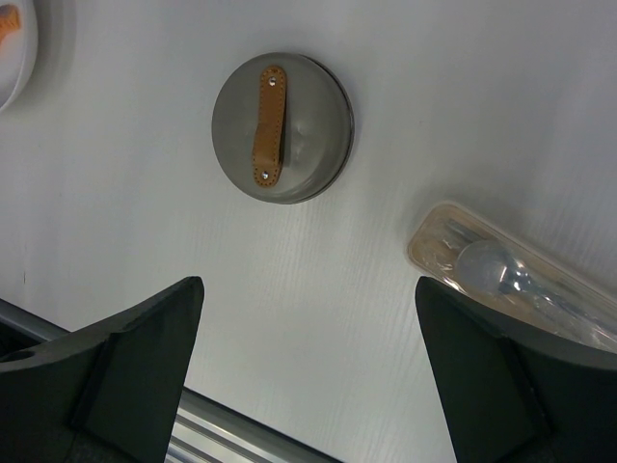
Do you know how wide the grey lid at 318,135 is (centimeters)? 10.6 centimeters or so.
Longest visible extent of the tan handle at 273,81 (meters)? close to 0.083 meters
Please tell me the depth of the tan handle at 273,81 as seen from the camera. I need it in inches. Its depth is about 10.2 inches.
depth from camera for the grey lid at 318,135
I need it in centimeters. Depth: 25.6 centimeters.
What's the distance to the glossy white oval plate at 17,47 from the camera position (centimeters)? Estimated at 35.6 centimeters.
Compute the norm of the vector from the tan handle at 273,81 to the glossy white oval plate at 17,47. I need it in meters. That's roughly 0.282 meters.
